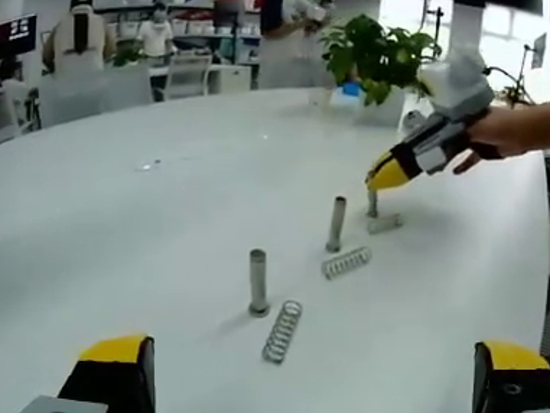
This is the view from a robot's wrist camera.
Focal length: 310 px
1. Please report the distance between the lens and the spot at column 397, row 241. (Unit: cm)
approximately 32.2 centimeters
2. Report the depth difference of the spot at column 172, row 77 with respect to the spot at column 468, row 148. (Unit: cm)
approximately 228.9 centimeters
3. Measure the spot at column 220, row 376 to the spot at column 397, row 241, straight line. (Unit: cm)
approximately 23.8 centimeters
